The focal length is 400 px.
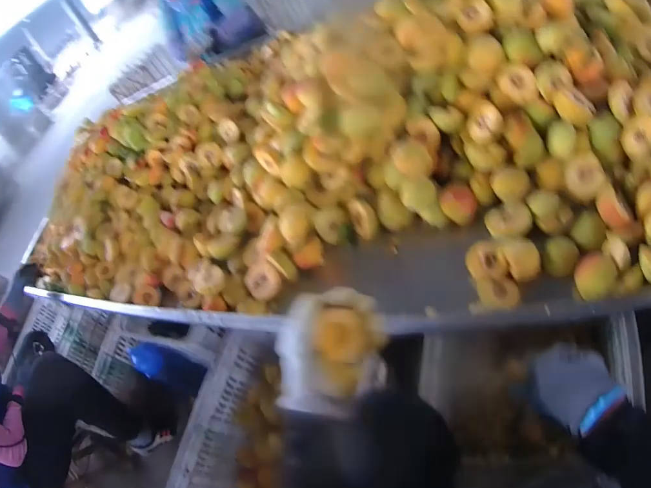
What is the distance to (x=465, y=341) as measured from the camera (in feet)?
2.647

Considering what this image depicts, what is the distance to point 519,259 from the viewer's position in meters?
0.481

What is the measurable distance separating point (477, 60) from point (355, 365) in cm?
47.9

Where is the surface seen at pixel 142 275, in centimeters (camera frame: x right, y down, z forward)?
(-41.2, 8.0, 82.3)

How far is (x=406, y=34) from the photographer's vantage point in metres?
0.572

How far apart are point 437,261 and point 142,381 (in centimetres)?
97.6

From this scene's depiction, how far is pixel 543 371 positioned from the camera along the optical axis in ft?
1.170

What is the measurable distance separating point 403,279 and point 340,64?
370mm

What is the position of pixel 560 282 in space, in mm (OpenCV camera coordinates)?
(308, 61, 456)

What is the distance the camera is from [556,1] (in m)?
0.481

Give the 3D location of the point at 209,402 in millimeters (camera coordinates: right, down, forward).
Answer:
(-257, 356, 803)

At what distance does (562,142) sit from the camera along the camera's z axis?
47.4 centimetres

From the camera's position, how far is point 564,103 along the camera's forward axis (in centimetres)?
45.7

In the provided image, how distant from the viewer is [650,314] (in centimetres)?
56.8

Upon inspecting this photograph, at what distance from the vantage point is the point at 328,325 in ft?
1.382
